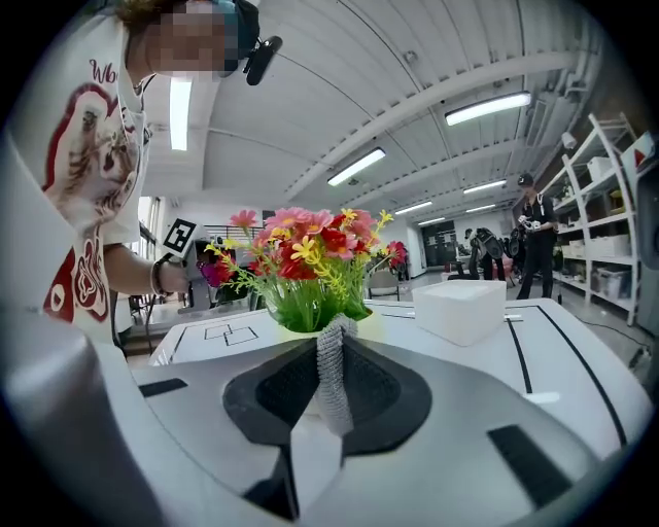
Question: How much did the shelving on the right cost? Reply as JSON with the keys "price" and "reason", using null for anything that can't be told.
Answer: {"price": null, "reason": "The photo doesn't show what the shelving cost."}

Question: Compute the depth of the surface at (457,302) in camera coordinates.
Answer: The camera is 17 centimetres from the surface at (457,302).

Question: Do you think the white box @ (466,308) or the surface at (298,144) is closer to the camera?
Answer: Pretty sure it's the white box @ (466,308).

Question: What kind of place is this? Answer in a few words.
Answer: An indoor workshop or lab

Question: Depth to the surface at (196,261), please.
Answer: It's about 19 centimetres away.

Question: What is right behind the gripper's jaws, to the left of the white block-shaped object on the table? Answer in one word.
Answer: Flowers

